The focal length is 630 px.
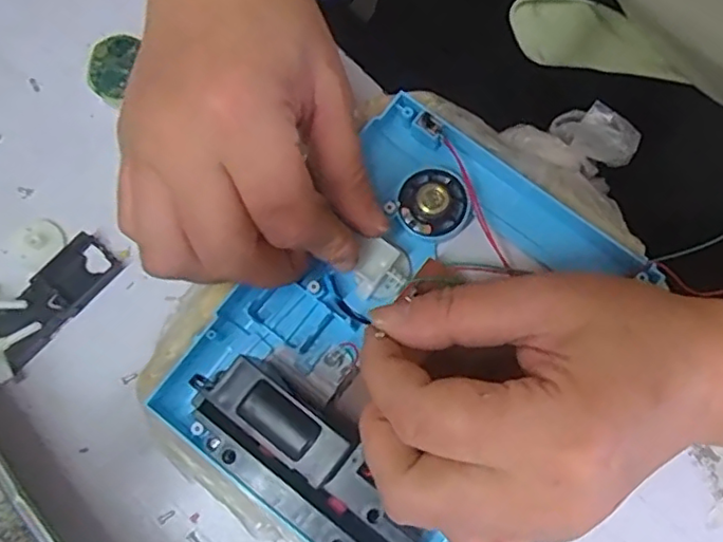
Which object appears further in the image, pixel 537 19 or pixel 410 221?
pixel 537 19

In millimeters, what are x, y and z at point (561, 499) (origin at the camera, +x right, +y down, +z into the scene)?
(56, 64, 173)

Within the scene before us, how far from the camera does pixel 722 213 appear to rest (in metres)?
0.33

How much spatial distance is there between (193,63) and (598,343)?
0.486 feet

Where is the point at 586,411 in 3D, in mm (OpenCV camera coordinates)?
(62, 39, 171)

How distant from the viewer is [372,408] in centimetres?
20.6

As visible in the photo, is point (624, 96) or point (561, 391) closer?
point (561, 391)

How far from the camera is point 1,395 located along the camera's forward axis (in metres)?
0.30

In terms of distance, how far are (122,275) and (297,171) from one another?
0.450 feet

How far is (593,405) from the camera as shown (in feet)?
0.56

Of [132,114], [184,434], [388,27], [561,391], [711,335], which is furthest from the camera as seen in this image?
[388,27]

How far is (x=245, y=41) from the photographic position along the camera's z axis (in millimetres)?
196

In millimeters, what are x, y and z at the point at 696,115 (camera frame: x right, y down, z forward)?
(172, -80, 315)

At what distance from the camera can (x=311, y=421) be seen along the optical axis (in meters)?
0.22

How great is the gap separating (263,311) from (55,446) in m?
0.12

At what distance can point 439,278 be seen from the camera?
25.0cm

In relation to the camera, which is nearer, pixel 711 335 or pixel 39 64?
pixel 711 335

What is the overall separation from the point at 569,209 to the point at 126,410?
212 mm

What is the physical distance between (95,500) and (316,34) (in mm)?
215

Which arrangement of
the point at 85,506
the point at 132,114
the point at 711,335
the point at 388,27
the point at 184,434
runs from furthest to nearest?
the point at 388,27 > the point at 85,506 > the point at 184,434 > the point at 132,114 > the point at 711,335

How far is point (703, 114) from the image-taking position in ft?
1.03

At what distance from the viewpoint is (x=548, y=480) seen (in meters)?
0.17

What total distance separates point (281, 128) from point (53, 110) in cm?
18.0
